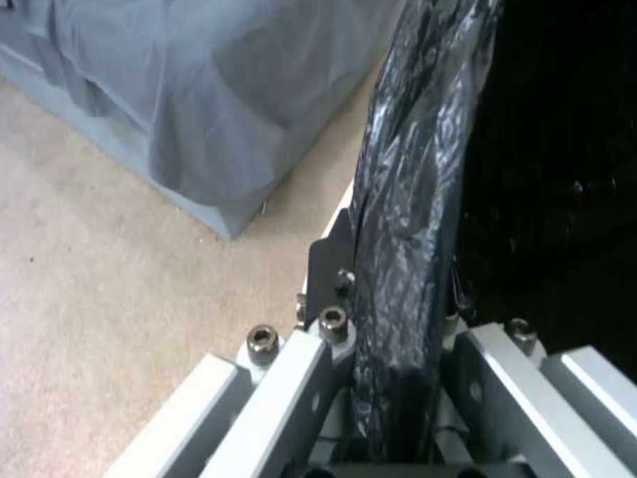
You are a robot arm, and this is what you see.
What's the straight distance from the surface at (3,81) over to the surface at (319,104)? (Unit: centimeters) approx 113.7 cm
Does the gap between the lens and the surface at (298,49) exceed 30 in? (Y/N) N
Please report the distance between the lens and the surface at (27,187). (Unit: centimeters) Maybe 80.5 cm.
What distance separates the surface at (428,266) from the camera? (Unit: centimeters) About 8.8 cm.
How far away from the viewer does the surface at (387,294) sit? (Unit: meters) The depth is 0.096 m.
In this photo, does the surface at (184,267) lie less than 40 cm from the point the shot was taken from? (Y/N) N
